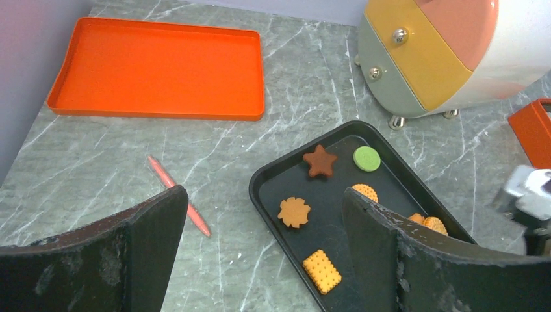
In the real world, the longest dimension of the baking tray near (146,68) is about 325 mm.
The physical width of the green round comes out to 45 mm.
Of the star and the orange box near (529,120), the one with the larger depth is the orange box.
